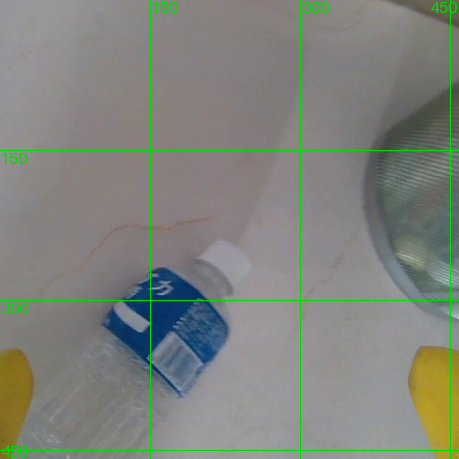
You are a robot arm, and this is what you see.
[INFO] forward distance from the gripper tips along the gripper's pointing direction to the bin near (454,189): 0.18 m
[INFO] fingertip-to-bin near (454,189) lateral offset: right by 0.17 m
